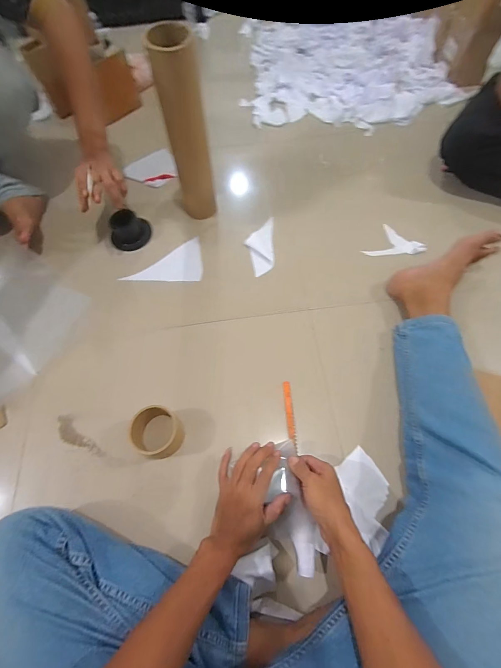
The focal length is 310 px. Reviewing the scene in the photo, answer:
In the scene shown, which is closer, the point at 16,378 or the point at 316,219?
the point at 16,378

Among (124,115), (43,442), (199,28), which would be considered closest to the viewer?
(43,442)

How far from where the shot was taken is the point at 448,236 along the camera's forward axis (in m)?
0.775

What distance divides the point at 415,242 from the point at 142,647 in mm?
891

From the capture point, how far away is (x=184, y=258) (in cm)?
78.1

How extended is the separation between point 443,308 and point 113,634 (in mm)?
754

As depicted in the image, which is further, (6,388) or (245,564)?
(6,388)

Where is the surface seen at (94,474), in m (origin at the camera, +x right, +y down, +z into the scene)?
(-0.283, 0.256, 0.562)

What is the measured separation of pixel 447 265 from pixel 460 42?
949mm

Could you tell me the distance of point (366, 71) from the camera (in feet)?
3.523

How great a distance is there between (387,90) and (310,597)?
4.646ft

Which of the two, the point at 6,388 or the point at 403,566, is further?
the point at 6,388

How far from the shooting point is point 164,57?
510 mm

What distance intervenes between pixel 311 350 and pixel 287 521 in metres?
0.320

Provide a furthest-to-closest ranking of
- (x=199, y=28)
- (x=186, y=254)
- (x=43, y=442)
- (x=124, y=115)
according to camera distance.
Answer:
1. (x=199, y=28)
2. (x=124, y=115)
3. (x=186, y=254)
4. (x=43, y=442)

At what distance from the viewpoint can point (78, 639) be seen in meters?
0.393

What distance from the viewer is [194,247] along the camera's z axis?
80.0cm

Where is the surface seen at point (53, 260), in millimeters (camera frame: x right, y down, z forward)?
(-507, -189, 797)

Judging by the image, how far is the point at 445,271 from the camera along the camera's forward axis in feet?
2.086

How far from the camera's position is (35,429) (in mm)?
614

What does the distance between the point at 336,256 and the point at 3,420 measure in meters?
0.818

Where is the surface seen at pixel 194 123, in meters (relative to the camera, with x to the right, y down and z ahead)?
(-0.110, -0.415, 0.610)

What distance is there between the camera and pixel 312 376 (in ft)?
2.121
